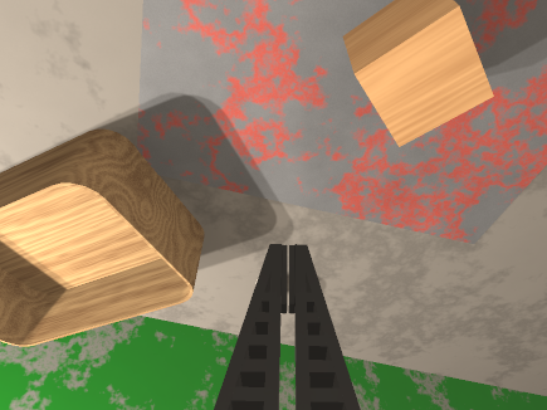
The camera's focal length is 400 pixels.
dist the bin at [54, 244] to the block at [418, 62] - 30.6 centimeters
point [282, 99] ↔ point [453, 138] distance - 11.6 centimeters
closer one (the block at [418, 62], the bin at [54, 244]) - The block
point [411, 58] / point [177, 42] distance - 12.6 centimeters
